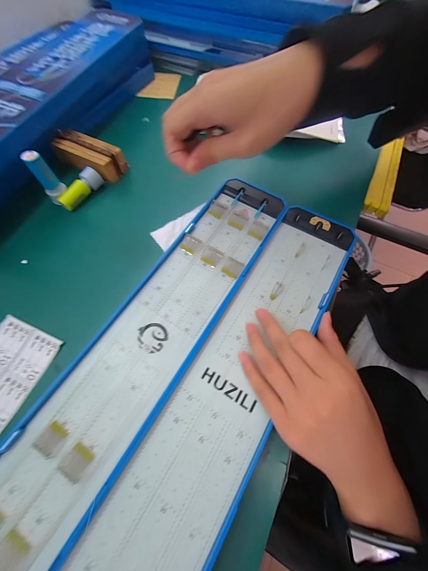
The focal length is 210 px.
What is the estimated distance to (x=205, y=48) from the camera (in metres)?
0.379

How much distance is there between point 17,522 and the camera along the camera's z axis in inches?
6.05

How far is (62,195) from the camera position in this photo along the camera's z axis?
0.263 m

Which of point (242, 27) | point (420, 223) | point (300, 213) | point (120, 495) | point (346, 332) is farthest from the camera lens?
point (420, 223)

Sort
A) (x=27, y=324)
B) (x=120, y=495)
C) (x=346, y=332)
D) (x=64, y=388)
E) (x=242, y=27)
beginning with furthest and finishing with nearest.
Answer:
(x=242, y=27), (x=346, y=332), (x=27, y=324), (x=64, y=388), (x=120, y=495)

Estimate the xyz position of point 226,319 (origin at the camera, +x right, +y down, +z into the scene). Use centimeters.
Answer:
(1.3, 3.5, 21.6)

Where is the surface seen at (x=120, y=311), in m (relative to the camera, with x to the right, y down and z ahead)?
(-0.095, 0.027, 0.218)

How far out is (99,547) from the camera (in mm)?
150

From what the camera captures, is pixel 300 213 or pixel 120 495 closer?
pixel 120 495

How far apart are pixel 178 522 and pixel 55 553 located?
0.276ft

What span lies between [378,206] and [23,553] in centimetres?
46.4

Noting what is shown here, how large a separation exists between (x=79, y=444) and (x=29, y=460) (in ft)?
0.122

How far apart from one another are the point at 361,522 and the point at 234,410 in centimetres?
11.0

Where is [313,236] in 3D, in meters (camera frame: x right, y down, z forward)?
(0.119, -0.059, 0.255)

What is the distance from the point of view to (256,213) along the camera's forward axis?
0.270 m

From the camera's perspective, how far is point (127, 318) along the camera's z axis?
0.708ft

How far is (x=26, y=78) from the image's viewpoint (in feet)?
0.893

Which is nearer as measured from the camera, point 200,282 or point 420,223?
point 200,282

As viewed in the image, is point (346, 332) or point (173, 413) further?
point (346, 332)

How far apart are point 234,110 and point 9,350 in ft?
0.952

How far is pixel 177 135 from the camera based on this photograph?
17.8cm

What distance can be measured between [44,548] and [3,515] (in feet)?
0.129

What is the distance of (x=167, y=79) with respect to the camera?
1.369ft
